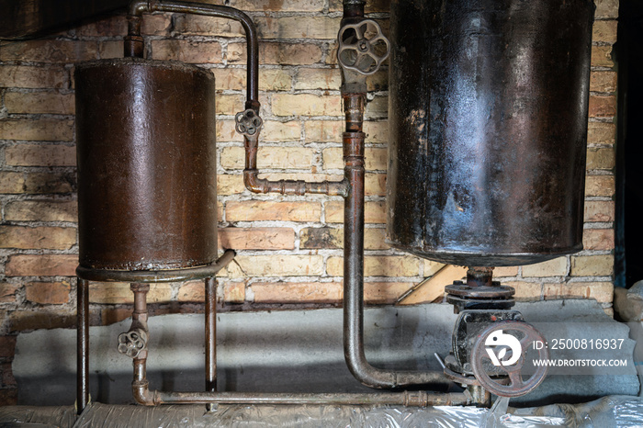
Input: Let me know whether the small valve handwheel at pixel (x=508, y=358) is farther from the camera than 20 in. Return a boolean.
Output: True
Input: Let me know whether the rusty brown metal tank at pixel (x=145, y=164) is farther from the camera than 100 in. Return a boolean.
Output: False
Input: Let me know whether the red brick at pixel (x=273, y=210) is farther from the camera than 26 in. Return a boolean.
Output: True
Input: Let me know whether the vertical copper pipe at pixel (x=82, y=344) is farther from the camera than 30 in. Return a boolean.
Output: True
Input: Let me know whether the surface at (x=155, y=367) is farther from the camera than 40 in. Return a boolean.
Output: True
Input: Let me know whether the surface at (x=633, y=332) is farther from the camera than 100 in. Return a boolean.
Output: False
